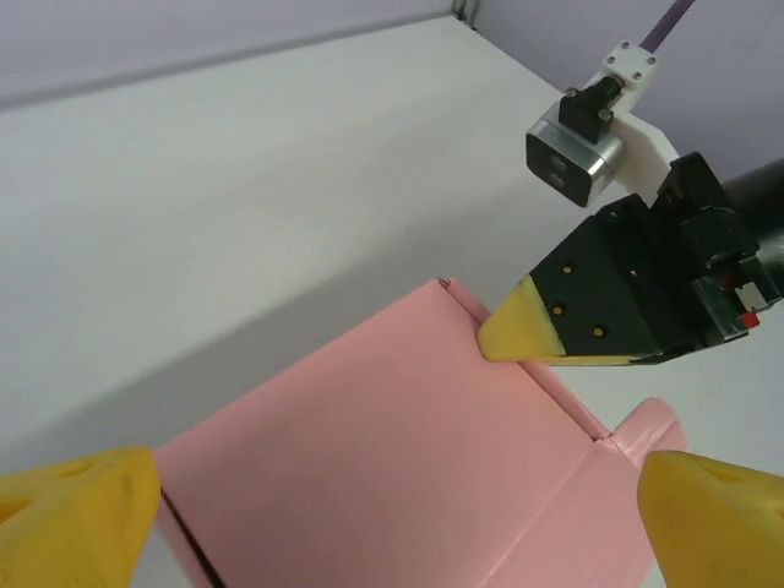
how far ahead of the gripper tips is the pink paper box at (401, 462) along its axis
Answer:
0.070m
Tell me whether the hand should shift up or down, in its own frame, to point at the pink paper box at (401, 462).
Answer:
down
